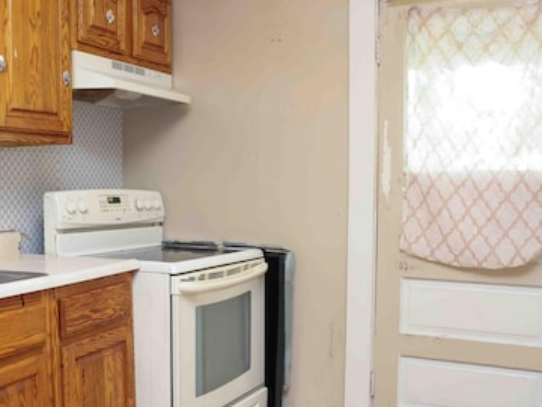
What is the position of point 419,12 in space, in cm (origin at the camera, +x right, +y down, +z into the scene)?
(61, -79, 287)

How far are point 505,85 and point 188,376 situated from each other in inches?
66.3

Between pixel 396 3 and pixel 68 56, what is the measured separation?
1387 mm

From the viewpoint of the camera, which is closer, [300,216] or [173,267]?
[173,267]

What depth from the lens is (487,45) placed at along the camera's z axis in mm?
2783

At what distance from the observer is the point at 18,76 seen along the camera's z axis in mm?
2288

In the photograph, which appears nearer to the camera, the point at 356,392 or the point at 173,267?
the point at 173,267

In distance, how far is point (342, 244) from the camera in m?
3.02

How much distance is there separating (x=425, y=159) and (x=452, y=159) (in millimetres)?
108

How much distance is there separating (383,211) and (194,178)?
934mm

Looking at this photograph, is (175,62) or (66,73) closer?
(66,73)

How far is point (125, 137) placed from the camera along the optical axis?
343cm

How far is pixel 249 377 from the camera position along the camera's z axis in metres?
2.90

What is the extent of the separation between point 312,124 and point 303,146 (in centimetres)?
11

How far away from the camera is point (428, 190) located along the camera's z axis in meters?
2.87

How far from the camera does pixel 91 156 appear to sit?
126 inches

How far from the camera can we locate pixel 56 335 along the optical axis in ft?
6.95

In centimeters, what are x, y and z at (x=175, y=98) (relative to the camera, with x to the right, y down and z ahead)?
(-45, -48, 308)

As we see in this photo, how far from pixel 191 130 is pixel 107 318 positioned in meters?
1.24

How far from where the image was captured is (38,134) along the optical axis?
2413 millimetres

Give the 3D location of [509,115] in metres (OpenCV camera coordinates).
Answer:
(0.94, -0.35, 2.75)
